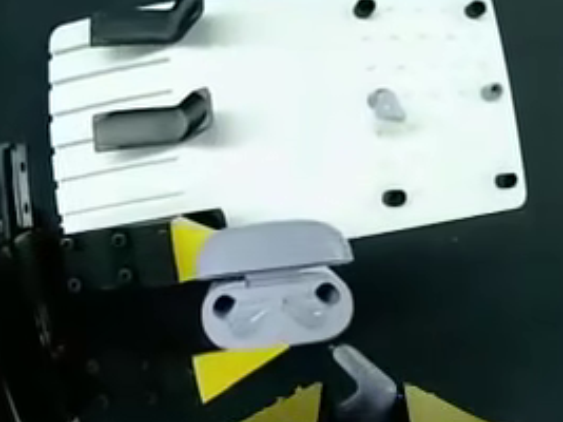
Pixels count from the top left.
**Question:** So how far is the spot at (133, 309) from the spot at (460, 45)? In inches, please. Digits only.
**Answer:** 9.9

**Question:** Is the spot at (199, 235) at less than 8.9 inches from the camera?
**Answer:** Yes.

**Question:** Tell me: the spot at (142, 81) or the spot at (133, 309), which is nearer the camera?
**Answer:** spot at (133, 309)

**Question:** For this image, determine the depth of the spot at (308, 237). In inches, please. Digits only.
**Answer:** 5.1

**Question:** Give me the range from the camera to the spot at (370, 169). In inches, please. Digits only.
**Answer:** 10.3

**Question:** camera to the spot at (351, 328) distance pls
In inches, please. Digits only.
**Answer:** 10.6

